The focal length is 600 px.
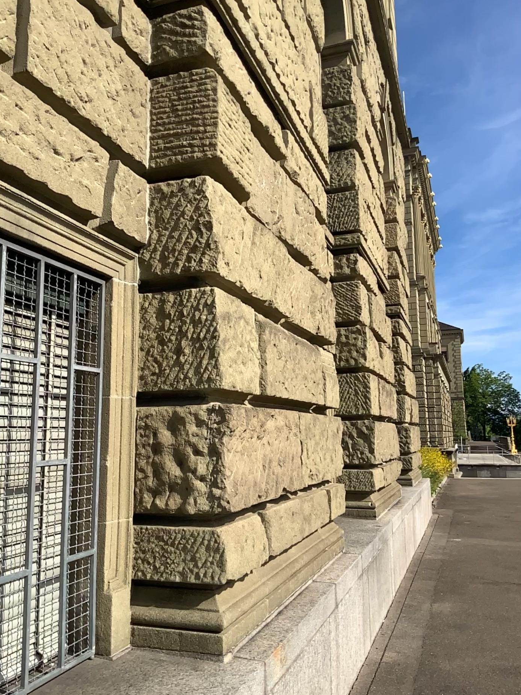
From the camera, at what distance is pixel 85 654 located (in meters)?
2.37

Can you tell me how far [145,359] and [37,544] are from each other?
825 mm

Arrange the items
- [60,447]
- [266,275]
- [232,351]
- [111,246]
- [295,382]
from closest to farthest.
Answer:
[60,447] < [111,246] < [232,351] < [266,275] < [295,382]

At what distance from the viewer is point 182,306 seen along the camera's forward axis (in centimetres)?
260

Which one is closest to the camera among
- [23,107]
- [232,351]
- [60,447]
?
[23,107]

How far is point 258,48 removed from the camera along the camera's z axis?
3.52 metres

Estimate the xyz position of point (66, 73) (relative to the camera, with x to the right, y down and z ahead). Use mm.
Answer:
(-715, -1006, 2204)

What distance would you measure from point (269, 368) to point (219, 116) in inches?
49.5

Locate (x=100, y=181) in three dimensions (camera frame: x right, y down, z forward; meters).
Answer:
(-0.64, -0.66, 2.40)

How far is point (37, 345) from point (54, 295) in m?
0.21

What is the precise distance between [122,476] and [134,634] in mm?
627

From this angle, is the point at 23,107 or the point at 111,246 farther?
the point at 111,246

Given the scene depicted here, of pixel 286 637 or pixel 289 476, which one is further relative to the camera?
pixel 289 476

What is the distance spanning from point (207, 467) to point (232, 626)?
683mm

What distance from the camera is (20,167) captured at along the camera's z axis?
1949mm

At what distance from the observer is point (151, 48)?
275 cm

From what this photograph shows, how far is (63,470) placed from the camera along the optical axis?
2369 mm

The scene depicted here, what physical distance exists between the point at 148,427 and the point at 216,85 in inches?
63.3

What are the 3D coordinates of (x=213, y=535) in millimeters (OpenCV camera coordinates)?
(-189, 754, 2430)

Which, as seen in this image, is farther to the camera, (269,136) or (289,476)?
(269,136)

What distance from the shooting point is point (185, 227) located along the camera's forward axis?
264 cm

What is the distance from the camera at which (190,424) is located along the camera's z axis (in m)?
2.52

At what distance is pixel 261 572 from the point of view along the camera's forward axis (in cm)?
281
